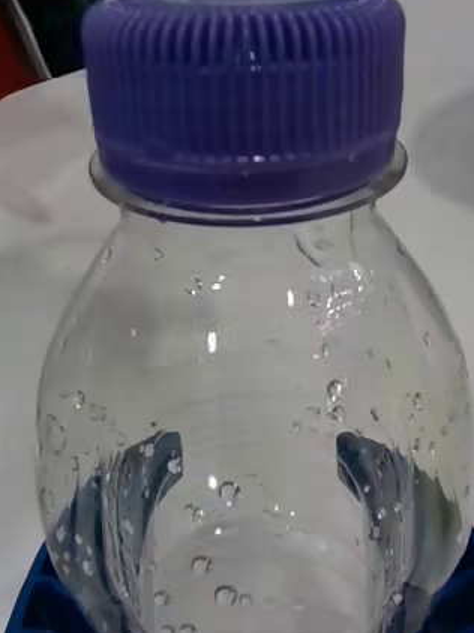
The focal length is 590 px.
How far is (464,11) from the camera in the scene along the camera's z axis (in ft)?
2.124

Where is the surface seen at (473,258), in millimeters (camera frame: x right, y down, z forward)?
(148, -36, 364)

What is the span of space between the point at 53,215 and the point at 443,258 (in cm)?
33.7

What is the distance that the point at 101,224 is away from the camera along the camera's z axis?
0.499 meters

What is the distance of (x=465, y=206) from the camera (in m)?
0.402

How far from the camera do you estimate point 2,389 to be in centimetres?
37.7

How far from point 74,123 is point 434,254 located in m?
0.469

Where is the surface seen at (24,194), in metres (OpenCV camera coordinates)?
(-0.204, -0.118, 0.566)

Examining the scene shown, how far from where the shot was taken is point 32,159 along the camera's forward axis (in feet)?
2.029

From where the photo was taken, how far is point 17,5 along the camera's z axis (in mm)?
1679

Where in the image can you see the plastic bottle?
(255, 390)

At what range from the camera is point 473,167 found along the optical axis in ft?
1.413

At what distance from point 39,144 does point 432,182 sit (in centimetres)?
43.2

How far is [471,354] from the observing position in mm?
313

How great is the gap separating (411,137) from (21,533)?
0.404 metres
